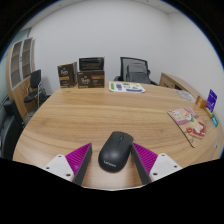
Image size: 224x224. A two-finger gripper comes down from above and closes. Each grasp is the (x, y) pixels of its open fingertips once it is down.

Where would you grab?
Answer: [[100, 144], [134, 156]]

